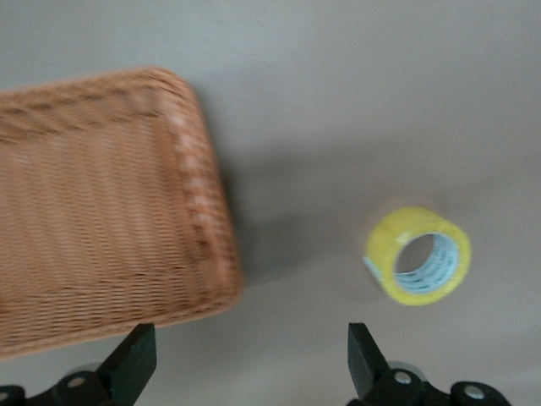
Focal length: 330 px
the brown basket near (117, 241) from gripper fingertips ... 26.1 cm.
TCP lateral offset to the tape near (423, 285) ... 19.3 cm right.
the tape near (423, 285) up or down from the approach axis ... Down.
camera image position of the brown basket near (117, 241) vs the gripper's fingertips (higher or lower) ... Higher.
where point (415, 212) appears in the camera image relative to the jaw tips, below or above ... Above.
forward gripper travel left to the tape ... 22.8 cm.
